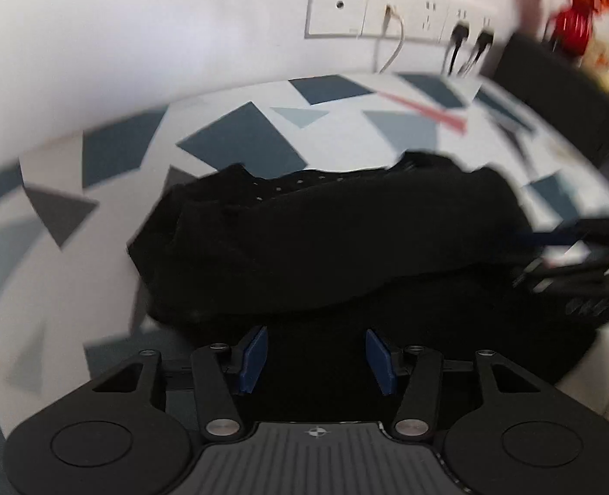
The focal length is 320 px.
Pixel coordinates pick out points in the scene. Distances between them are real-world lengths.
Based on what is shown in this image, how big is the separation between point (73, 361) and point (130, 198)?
14.0 cm

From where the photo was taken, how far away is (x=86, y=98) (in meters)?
0.277

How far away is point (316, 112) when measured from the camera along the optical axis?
34.2cm

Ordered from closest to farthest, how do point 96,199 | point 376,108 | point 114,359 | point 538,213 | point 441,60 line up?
point 114,359, point 96,199, point 538,213, point 376,108, point 441,60

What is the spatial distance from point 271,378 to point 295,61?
1.270ft

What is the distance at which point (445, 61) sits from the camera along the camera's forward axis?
48.4cm

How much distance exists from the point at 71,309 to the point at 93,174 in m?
0.142

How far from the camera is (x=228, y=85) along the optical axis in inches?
14.32

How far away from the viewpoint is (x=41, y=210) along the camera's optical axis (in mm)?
226

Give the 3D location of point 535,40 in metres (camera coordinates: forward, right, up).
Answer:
(0.406, 0.441, 0.408)

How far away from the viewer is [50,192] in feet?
0.787

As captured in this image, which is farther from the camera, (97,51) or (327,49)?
(327,49)

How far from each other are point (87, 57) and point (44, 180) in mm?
138

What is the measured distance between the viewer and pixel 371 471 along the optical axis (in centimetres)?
4.6

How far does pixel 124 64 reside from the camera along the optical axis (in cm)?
27.6

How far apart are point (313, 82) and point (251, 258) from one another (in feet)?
1.006

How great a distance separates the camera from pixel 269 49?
1.154ft

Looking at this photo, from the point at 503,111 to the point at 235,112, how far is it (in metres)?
0.436

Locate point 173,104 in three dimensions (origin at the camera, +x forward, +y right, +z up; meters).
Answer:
(0.335, -0.156, 0.169)

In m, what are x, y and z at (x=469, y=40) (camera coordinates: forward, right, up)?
(0.462, 0.306, 0.396)

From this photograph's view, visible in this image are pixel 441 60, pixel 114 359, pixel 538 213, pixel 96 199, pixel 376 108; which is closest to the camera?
pixel 114 359

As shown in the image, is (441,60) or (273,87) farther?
(441,60)

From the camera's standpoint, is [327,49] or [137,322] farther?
[327,49]
